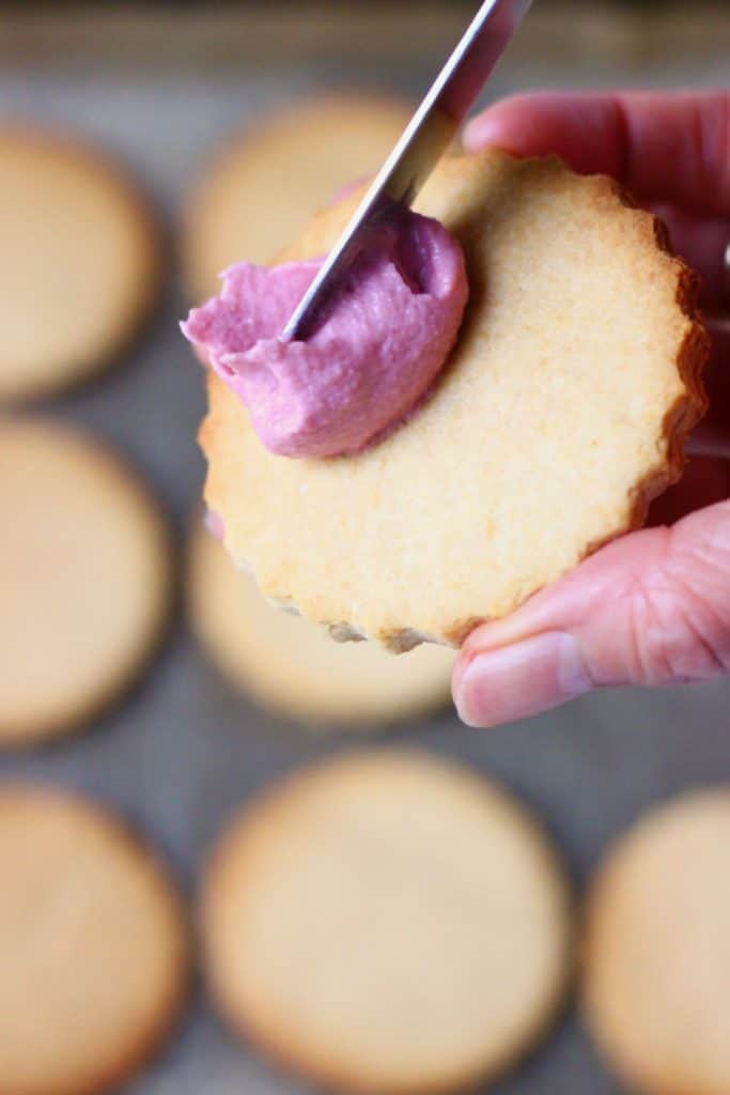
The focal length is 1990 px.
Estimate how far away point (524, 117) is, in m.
0.287
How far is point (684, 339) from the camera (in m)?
0.228
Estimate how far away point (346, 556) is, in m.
0.240
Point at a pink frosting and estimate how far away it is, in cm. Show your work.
Position in the image: (344, 343)
Edge pixels: (232, 389), (464, 279)
Size in pixels = sqrt((464 - 232)^2 + (389 - 279)^2) = 257 px
Physical size ≈ 3.0 cm
Distance = focal length * physical size / size in pixels = 1990 * 3.0 / 257 = 23.2 cm
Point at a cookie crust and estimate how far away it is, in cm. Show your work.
Position in the image: (490, 422)
Edge pixels: (306, 611), (659, 226)
Size in pixels = sqrt((659 - 306)^2 + (611 - 226)^2) = 522 px
Physical size ≈ 6.2 cm
Distance = focal length * physical size / size in pixels = 1990 * 6.2 / 522 = 23.6 cm
